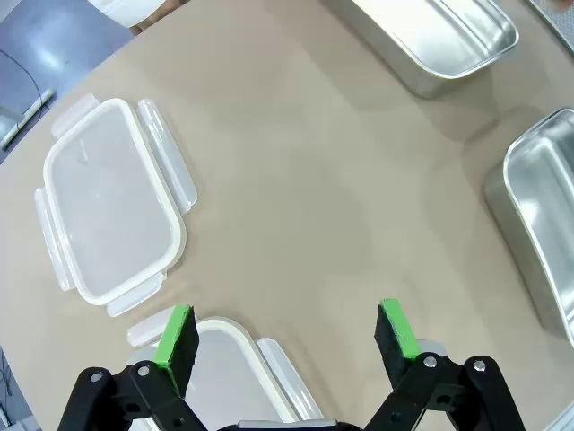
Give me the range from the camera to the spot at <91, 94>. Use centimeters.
28.9 centimeters from the camera.
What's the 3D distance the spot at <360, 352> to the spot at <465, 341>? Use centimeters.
About 9.0 centimeters apart.
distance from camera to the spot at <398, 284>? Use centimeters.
I'd estimate 24.0 centimeters.
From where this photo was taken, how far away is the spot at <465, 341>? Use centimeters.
Maybe 22.7 centimeters.
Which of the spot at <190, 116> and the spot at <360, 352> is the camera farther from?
the spot at <190, 116>
